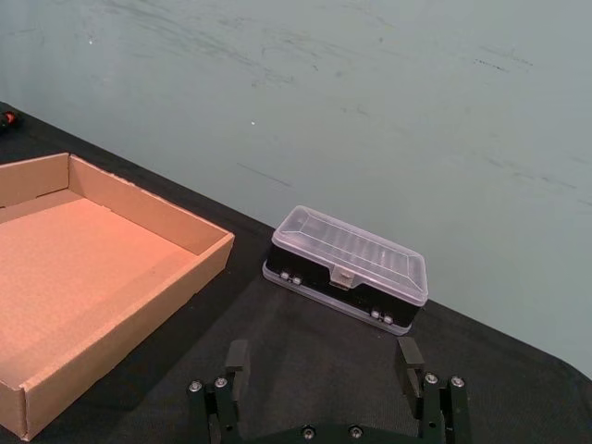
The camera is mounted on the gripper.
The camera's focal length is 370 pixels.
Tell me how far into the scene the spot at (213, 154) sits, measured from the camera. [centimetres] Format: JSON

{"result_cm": 74.5}

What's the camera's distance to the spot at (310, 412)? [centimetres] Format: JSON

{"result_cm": 25.4}

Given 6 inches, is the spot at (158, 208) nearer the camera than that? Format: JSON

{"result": false}

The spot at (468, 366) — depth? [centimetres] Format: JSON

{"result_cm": 35.1}

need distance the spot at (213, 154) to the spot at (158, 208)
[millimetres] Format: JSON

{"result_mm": 407}

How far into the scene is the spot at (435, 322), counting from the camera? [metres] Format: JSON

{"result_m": 0.396}

